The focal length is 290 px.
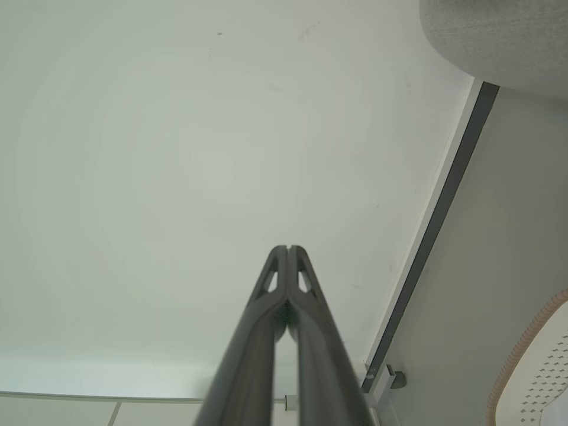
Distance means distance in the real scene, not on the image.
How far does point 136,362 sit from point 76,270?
0.43 metres

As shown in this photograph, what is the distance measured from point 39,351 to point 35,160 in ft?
2.39

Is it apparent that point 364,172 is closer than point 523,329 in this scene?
No

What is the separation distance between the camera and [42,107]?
0.60 metres

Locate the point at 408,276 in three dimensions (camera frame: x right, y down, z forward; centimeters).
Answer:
(38.0, 19.2, 85.9)

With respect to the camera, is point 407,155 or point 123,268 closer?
point 407,155

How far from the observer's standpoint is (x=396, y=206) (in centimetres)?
75.5

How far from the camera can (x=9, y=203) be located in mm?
695

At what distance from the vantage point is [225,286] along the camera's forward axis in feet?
2.81

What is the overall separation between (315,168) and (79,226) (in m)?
0.61

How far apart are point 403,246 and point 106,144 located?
2.598ft

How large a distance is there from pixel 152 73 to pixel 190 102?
86mm

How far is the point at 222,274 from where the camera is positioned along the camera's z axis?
32.88 inches

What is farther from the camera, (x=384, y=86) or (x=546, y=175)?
(x=384, y=86)

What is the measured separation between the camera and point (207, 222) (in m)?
0.75

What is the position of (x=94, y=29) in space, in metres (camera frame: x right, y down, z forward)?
(-0.349, -0.339, 0.548)

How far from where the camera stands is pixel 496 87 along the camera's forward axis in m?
0.62

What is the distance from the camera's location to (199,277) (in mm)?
837

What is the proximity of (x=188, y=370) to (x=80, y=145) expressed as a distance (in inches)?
33.20

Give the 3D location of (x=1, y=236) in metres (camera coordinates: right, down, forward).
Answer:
(-0.735, 0.061, 0.736)

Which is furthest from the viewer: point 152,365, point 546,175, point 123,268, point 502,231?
point 152,365

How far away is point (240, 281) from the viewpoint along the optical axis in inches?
33.52

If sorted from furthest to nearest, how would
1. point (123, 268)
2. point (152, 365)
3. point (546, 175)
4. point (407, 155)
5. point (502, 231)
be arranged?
point (152, 365)
point (123, 268)
point (407, 155)
point (502, 231)
point (546, 175)
